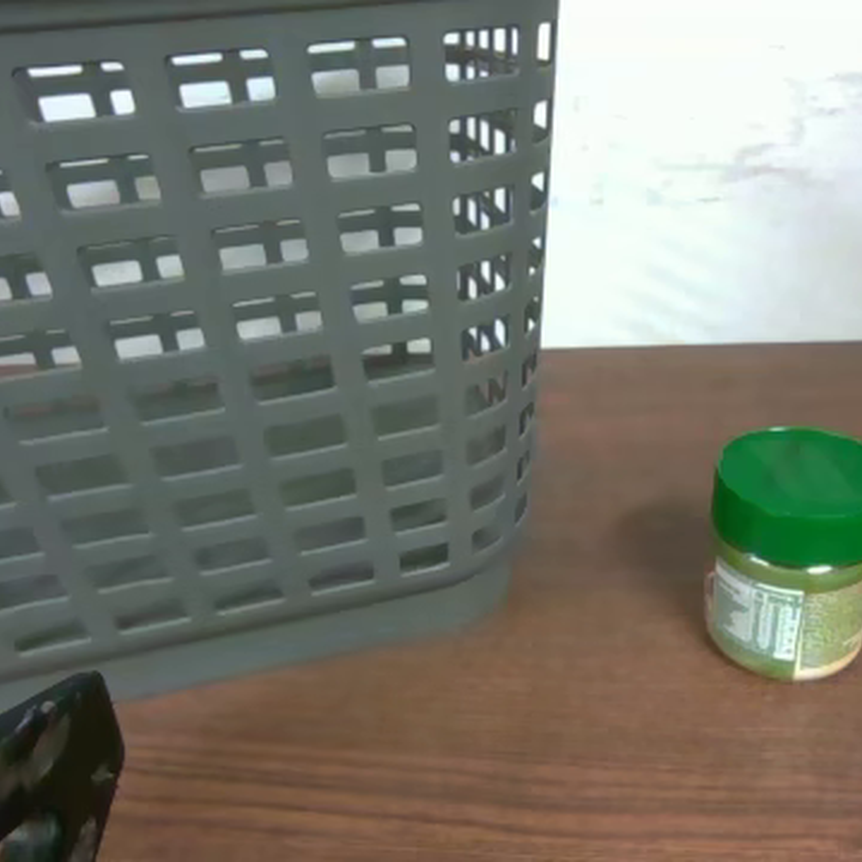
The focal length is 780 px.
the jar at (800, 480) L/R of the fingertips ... right
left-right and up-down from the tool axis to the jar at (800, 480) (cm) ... 10.4 to the right, then 6.9 down
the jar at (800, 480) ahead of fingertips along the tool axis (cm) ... 18.9
